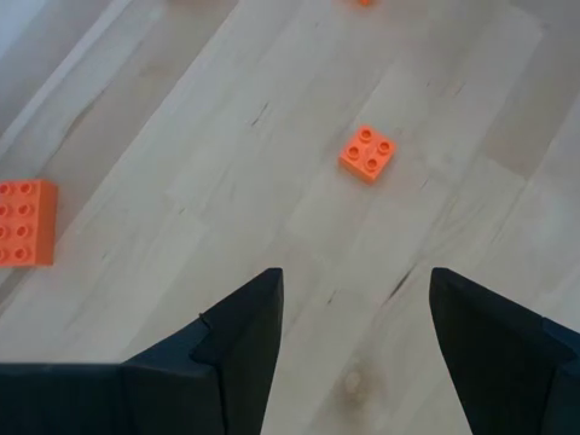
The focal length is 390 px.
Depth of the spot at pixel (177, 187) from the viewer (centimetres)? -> It's roughly 31.2 centimetres from the lens.
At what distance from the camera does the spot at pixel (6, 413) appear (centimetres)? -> The camera is 3.8 centimetres from the spot at pixel (6, 413).
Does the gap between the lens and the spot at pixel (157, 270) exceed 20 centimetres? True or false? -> True
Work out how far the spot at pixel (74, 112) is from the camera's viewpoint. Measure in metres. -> The depth is 0.330 metres.
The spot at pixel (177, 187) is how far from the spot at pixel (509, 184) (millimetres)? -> Best guess: 258 millimetres.
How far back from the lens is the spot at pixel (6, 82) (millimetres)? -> Its depth is about 339 millimetres.
